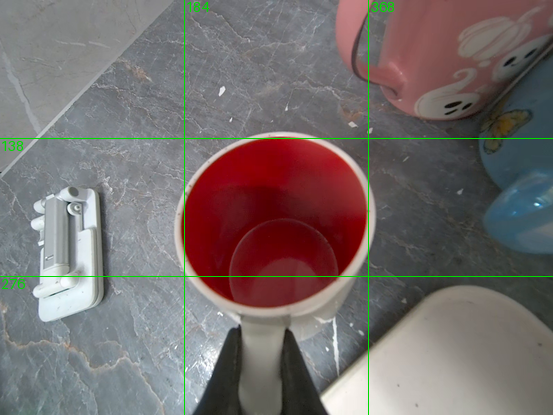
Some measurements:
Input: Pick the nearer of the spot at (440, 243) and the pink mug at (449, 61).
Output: the pink mug at (449, 61)
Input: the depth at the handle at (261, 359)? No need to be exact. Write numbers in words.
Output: seventy-five millimetres
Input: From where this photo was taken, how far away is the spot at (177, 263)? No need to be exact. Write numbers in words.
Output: one hundred ninety-eight millimetres
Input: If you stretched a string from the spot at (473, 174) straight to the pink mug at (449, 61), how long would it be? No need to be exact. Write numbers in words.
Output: seventy-seven millimetres
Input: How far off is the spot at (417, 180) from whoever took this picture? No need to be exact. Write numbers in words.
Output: one hundred seventy-three millimetres
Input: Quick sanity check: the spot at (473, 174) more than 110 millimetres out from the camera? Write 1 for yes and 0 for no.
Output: 1
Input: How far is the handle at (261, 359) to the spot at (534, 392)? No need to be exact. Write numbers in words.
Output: one hundred sixty-four millimetres
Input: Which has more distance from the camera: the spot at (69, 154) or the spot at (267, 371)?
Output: the spot at (69, 154)
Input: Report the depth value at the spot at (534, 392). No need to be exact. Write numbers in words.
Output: one hundred thirty-five millimetres
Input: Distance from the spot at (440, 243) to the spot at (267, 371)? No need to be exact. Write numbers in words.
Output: one hundred forty-seven millimetres
